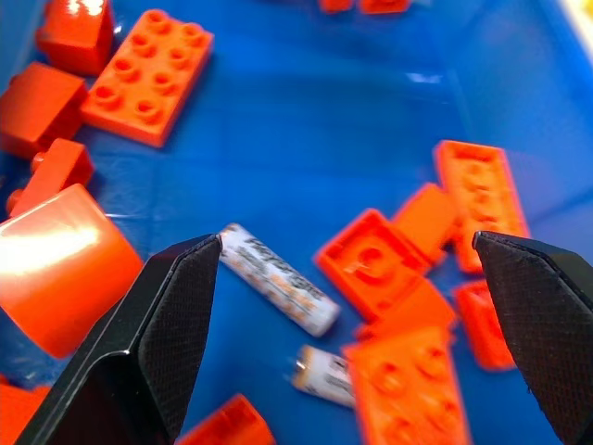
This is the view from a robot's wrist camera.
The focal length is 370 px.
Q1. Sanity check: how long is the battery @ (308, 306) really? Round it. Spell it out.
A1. Five centimetres.

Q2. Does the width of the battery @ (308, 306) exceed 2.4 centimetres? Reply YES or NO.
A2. NO.

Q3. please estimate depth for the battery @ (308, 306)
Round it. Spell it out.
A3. Thirteen centimetres.

